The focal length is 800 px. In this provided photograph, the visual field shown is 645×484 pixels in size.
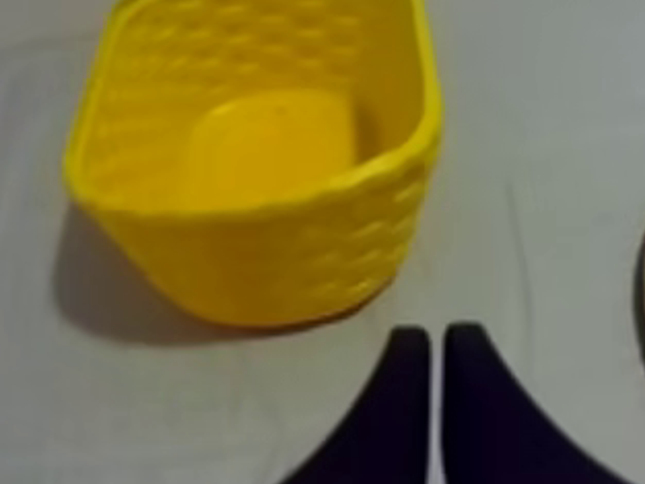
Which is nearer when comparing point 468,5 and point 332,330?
point 332,330

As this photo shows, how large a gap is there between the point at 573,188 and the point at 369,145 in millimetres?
138

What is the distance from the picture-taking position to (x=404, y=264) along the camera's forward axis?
47.0 centimetres

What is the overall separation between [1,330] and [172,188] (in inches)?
5.68

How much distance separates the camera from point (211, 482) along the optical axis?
1.263 feet

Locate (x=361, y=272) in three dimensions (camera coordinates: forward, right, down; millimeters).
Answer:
(412, 20, 16)

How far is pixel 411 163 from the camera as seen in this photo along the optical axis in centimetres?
36.4

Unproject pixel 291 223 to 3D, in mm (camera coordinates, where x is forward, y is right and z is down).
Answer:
(361, -14, -8)

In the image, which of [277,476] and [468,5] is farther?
[468,5]

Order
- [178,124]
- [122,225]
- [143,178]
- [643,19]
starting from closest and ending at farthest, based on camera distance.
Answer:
[122,225] → [143,178] → [178,124] → [643,19]

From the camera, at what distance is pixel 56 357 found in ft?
1.47

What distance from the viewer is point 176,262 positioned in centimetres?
38.7

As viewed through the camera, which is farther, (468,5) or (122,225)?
(468,5)

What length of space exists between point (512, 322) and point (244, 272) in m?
0.15

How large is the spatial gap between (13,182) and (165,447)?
0.26 m

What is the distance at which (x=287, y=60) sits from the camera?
0.56 m

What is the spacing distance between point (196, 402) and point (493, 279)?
0.18 m

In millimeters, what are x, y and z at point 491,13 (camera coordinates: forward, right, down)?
(653, 143, -196)

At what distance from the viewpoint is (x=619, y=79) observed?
573mm

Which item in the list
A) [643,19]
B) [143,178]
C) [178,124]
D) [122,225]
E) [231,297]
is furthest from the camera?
[643,19]

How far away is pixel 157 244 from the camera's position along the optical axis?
0.38 m

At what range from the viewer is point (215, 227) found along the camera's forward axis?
35.7 centimetres

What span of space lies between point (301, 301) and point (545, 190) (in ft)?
0.61
